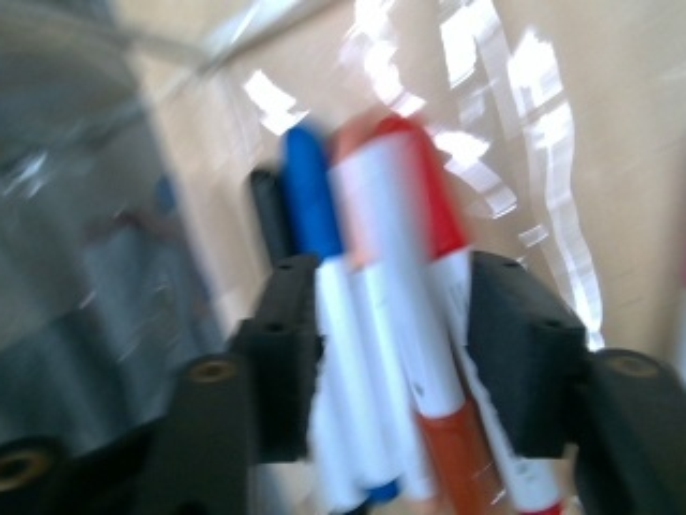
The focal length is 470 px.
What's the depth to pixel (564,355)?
2.7in

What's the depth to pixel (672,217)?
5.1in

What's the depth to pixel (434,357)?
5.8in

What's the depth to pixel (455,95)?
5.8in

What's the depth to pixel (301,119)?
6.6in

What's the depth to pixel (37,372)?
8.4in

